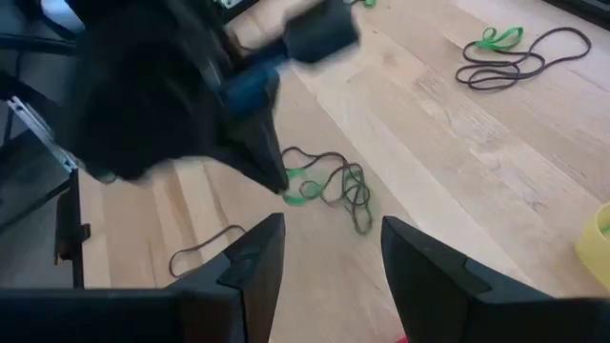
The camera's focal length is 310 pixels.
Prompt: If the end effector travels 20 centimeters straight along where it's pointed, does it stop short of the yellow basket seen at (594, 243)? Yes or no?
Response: No.

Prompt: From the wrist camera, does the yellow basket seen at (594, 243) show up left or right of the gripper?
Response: Right.

